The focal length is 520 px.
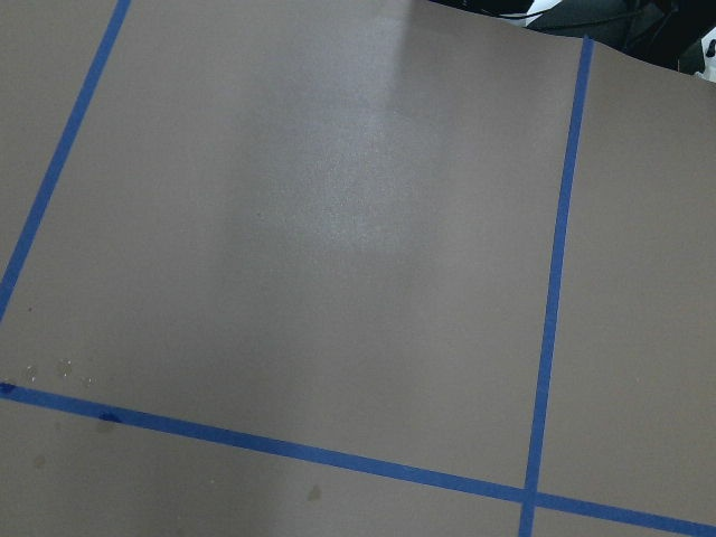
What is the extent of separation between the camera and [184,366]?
36.7 cm

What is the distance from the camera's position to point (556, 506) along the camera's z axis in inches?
14.87

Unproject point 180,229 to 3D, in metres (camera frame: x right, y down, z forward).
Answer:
(-0.134, -0.028, 0.389)

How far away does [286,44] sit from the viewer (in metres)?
0.436

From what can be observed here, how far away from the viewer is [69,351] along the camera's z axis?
0.359 meters

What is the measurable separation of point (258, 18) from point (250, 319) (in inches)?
10.10

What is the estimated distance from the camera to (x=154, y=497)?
1.133ft

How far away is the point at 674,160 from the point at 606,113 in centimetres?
7.3

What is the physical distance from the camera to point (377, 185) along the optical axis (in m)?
0.417

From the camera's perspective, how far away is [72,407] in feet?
1.153

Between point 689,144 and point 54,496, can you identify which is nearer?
point 54,496

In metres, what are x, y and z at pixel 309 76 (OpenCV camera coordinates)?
(-0.041, -0.159, 0.432)

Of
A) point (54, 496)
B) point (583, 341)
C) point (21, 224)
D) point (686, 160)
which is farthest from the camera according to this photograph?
point (686, 160)

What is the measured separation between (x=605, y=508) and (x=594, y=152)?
0.288 m

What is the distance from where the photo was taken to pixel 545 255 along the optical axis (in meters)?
0.422

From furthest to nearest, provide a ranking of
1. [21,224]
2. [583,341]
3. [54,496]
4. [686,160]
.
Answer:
[686,160]
[583,341]
[21,224]
[54,496]

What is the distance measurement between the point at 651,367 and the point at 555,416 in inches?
3.65

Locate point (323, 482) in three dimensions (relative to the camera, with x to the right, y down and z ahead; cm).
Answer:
(-2.4, 15.1, 36.1)

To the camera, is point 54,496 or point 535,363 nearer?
point 54,496

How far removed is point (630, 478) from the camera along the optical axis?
38.9 cm

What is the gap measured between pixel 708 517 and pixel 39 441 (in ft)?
1.601

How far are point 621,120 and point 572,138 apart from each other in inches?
2.10

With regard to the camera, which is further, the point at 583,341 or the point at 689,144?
the point at 689,144
